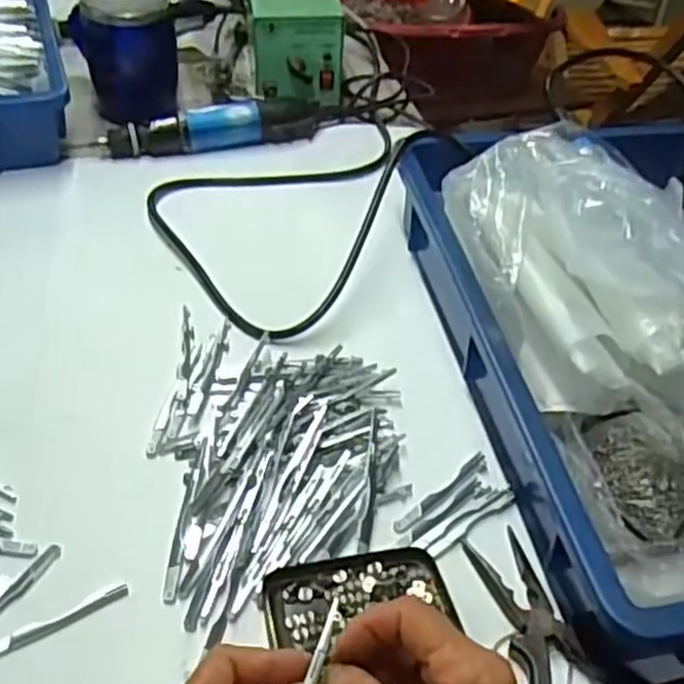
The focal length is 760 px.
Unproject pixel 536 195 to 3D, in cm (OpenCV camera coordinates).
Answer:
(12.7, -9.6, 50.4)

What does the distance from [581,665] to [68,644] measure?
0.26m

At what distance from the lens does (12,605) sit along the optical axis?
395mm

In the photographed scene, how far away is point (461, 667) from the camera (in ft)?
0.97

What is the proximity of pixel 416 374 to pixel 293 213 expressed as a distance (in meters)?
0.20

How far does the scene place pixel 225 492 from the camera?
0.45 metres

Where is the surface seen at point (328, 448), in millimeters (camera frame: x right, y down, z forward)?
(-9, 66, 470)

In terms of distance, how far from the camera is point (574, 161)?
0.51m

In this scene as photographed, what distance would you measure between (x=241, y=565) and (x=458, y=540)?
0.13 m

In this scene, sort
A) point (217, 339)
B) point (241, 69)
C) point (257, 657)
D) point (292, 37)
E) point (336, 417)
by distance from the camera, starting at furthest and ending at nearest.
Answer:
1. point (241, 69)
2. point (292, 37)
3. point (217, 339)
4. point (336, 417)
5. point (257, 657)

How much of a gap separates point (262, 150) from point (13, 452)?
1.366ft

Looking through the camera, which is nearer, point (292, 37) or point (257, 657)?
point (257, 657)

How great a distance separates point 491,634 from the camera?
0.41 metres

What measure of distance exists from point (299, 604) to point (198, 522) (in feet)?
0.25

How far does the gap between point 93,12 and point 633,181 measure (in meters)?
0.53

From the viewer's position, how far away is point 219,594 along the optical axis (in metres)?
0.41

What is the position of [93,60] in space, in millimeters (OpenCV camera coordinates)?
(-253, -288, 772)

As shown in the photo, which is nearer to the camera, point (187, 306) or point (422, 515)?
point (422, 515)

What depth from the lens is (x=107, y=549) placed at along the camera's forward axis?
0.42 m

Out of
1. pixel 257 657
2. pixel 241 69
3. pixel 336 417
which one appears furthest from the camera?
pixel 241 69

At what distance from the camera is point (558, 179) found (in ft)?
1.66

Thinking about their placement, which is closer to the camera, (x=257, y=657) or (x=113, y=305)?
(x=257, y=657)

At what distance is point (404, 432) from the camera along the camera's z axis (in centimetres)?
50.5
